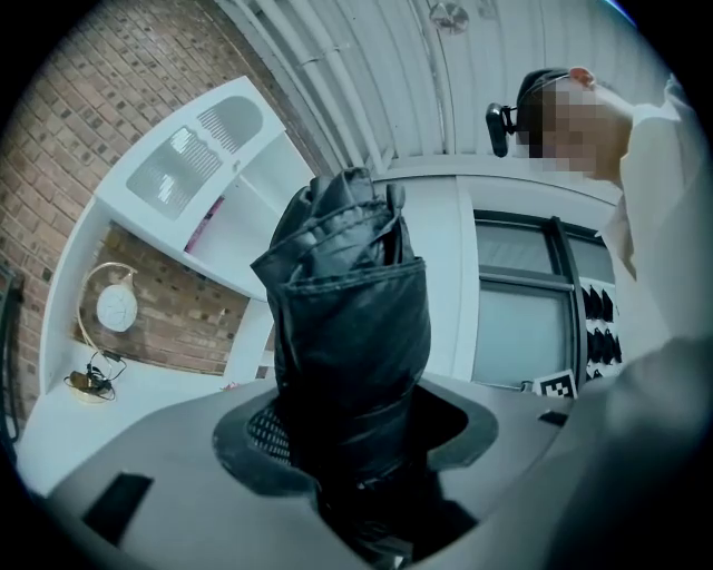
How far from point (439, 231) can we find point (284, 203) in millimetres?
1036

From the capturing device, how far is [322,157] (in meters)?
1.250

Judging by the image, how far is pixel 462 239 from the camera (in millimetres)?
977

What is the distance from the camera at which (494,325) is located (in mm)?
1000

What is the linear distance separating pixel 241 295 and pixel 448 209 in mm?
1509

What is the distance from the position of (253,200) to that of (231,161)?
17.8 cm

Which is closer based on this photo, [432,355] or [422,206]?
[432,355]

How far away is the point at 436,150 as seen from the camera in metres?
1.250

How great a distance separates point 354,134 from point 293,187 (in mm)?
773

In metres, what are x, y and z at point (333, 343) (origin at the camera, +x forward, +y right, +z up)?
(0.066, -0.009, -0.023)

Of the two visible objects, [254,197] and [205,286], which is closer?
[254,197]

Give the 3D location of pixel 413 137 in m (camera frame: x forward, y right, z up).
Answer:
(1.202, 0.533, 1.375)

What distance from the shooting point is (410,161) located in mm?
1350

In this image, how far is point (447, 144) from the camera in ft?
3.754

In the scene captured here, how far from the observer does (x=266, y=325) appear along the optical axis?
0.661 m

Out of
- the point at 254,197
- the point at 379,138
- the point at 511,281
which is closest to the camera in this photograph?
the point at 254,197

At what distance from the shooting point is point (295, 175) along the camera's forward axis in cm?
76.4
